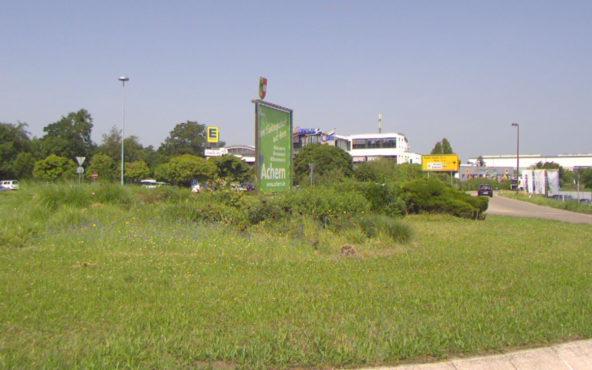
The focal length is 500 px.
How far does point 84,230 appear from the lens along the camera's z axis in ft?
24.2

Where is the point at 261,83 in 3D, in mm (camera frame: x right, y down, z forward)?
(-1023, -2865, 14572)

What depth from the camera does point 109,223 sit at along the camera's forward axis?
7.71 m

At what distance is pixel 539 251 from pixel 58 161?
57.9m

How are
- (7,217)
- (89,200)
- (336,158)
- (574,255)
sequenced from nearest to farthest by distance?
(7,217) → (574,255) → (89,200) → (336,158)

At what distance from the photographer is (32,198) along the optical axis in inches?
385

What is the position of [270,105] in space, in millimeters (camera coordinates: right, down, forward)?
(-800, -2370, 15346)

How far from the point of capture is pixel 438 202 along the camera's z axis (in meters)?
16.8

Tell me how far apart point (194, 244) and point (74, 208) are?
2.80m

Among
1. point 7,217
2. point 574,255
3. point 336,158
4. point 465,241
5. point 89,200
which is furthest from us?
point 336,158

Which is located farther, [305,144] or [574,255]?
[305,144]

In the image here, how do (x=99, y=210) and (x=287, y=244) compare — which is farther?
(x=99, y=210)

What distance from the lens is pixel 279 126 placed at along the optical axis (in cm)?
1601

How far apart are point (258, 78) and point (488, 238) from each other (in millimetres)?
7668

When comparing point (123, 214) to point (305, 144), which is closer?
point (123, 214)

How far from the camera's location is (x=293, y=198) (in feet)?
34.3

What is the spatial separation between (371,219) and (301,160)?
41.6 m

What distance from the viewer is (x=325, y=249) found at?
777 cm

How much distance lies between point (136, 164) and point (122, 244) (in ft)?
219

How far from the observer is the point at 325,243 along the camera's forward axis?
7842 millimetres

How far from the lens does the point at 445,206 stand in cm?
1673

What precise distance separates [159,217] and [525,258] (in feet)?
19.5

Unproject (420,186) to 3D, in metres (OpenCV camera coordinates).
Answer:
(4.04, 0.02, 16.88)
